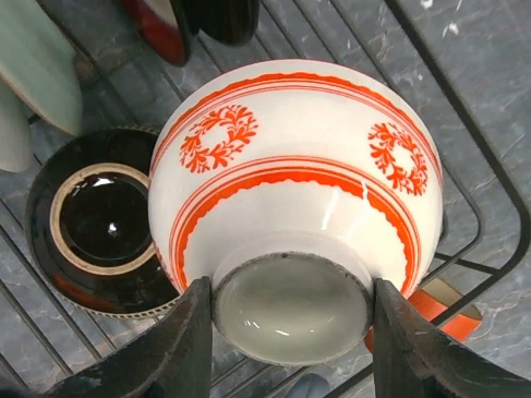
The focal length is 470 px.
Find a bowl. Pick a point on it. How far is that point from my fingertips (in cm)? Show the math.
Where the fingertips would meet: at (305, 291), depth ≈ 14.9 cm
Bowl: at (296, 171), depth ≈ 13.2 cm
Forward = object depth − fingertip depth = 13.2 − 14.9 = -1.7 cm
Right of the fingertips ≈ -0.2 cm
Down from the fingertips ≈ -3.6 cm
Distance = √(forward² + right² + down²) = √((-1.7)² + (-0.2)² + (-3.6)²) = 4.0 cm
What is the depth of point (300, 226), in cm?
13.1
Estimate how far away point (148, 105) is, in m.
0.302
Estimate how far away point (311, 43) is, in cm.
31.4
